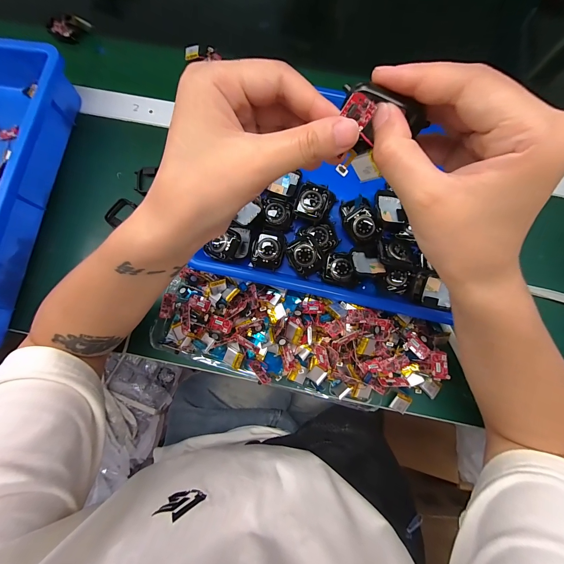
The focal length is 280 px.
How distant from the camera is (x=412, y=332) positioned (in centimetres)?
30.5

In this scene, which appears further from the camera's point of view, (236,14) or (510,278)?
(236,14)

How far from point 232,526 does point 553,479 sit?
245 millimetres

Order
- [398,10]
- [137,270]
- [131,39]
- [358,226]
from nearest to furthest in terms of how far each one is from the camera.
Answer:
[137,270] → [358,226] → [131,39] → [398,10]

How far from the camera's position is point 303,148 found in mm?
135

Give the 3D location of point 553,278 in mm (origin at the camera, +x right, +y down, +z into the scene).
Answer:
(344, -4, 350)

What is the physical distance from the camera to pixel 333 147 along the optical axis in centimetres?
13.9

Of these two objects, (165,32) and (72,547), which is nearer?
(72,547)

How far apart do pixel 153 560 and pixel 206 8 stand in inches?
75.88

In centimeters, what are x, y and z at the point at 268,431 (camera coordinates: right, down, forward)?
(-2.0, 22.4, 41.4)

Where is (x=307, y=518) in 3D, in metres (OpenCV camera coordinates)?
(0.023, 0.207, 0.241)

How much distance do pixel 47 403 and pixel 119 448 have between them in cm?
78.4

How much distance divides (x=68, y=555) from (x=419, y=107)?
0.317 meters

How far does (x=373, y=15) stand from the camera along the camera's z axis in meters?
1.400

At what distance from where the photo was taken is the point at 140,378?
2.769 feet

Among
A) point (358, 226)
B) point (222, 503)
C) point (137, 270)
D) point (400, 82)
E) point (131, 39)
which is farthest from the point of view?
point (131, 39)

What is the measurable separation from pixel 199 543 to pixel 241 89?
0.286 metres

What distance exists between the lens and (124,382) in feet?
2.754

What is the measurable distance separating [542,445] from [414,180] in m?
0.251

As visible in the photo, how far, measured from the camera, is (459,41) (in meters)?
1.547

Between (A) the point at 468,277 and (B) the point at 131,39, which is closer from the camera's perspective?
(A) the point at 468,277

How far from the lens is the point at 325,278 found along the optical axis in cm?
31.3

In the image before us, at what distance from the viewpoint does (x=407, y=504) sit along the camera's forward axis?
0.372 meters
